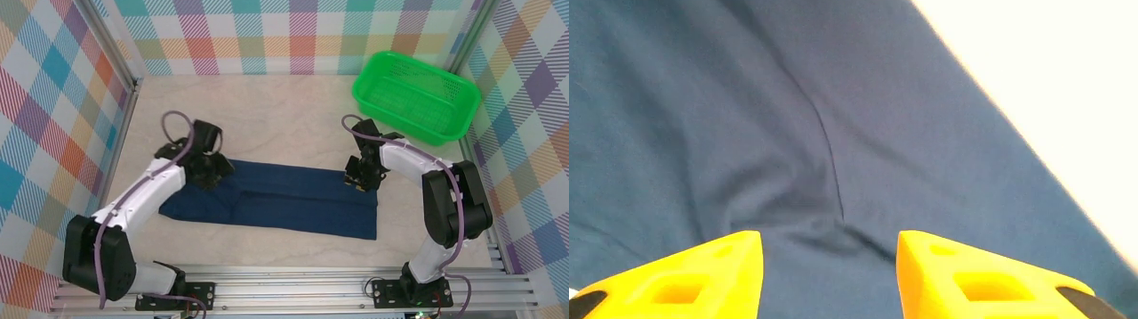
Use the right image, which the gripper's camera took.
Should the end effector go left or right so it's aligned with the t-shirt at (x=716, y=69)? left
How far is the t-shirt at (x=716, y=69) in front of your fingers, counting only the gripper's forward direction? 10.0 centimetres
